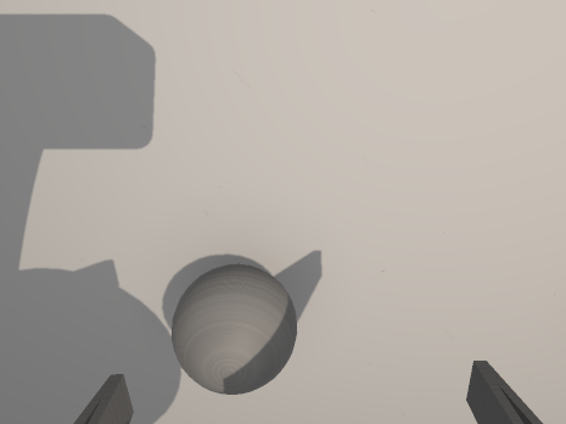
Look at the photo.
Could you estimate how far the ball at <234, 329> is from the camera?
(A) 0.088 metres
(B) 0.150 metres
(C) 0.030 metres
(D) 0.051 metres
(B)
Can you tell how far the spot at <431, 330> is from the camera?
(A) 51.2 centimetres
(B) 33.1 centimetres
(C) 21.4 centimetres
(C)
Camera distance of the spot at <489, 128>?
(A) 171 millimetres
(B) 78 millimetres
(A)
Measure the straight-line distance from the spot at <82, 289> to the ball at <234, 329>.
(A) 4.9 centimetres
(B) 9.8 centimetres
(B)
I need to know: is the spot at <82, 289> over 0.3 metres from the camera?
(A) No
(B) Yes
(A)
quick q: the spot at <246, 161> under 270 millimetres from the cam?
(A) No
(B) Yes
(B)
